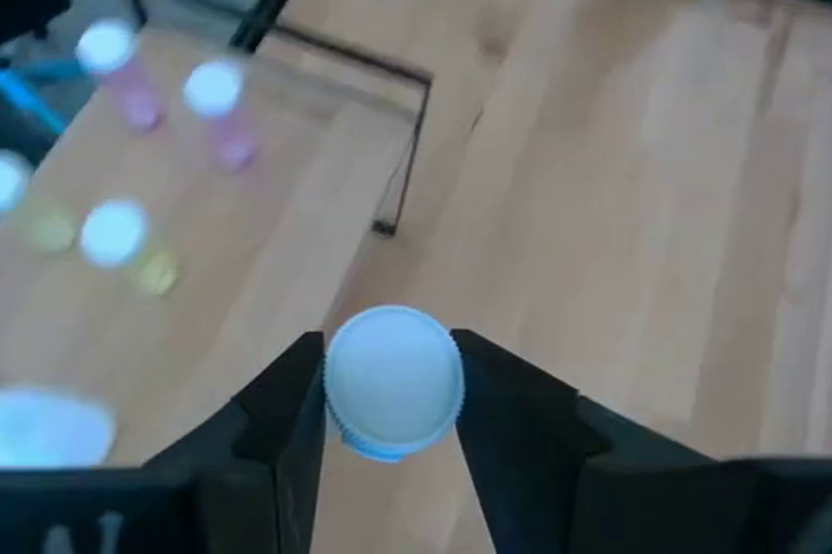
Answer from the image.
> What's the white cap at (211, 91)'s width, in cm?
~2.9 cm
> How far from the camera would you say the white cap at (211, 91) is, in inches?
~10.0 in
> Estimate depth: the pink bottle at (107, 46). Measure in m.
~0.264 m
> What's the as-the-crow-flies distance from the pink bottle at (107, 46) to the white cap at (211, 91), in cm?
~6.4 cm
